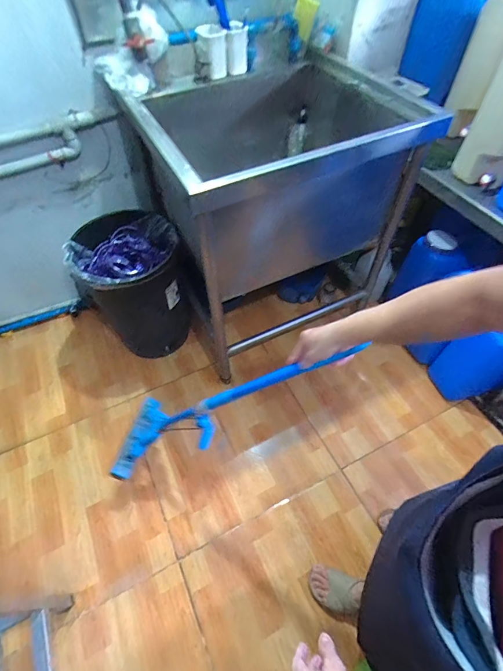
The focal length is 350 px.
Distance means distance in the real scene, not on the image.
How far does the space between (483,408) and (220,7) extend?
173.9cm

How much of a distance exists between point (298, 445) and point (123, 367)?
33.54 inches

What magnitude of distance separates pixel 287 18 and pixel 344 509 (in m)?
1.67

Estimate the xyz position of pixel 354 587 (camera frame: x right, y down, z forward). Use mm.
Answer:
(301, 738, 1024)

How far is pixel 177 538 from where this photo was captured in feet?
3.78

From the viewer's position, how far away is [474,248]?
1.28 m

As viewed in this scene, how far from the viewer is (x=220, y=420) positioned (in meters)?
1.39

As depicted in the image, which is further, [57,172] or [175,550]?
[57,172]

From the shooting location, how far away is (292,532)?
116.0cm

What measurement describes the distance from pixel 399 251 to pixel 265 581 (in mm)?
1786

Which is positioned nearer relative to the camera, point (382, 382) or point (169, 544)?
point (169, 544)

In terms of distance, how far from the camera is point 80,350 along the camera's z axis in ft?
5.38

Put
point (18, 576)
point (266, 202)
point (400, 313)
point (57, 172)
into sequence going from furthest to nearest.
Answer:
point (57, 172)
point (18, 576)
point (266, 202)
point (400, 313)

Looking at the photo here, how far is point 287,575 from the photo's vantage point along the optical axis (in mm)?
1083

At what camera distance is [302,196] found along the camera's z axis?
3.285ft

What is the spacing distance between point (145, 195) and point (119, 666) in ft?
5.17

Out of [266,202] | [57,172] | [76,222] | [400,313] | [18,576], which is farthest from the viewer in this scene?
[76,222]

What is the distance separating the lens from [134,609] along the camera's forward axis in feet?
3.42

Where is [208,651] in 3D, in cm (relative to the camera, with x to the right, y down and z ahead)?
(-12.0, 88.9, 98.4)

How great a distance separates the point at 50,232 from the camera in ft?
4.89

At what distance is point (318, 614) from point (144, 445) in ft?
2.35

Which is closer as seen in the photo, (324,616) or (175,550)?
(324,616)

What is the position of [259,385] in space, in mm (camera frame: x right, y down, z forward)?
(18, 107, 746)
